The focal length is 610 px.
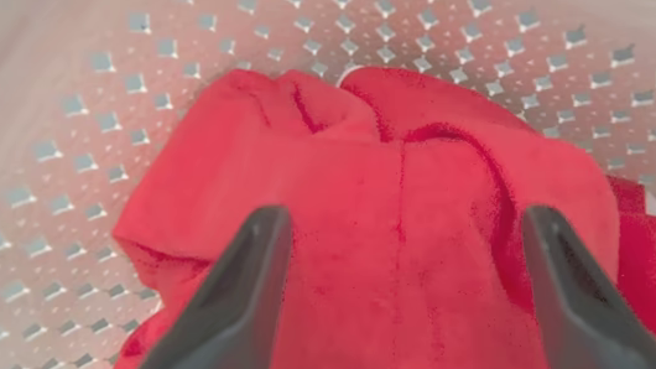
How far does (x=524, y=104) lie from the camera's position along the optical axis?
180mm

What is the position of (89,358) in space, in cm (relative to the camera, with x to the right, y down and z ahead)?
(-7.6, 5.7, 21.1)

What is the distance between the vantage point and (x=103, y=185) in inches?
7.33

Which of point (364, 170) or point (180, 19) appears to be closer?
point (364, 170)

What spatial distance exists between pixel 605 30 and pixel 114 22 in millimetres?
117

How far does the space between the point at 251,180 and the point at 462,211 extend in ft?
0.170

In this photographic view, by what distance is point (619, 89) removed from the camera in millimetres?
153

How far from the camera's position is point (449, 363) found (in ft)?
0.430

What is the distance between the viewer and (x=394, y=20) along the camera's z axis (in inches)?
6.77

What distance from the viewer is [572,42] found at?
145 millimetres

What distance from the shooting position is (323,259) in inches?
5.51

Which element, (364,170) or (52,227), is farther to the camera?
(52,227)

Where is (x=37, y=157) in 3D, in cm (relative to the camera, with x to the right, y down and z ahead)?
(-7.0, -0.7, 16.0)

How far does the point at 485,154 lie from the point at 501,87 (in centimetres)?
5.1

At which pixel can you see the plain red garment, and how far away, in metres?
[401,333], 0.132 metres

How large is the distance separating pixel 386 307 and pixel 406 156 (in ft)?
0.114

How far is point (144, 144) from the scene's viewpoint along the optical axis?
19.0 cm
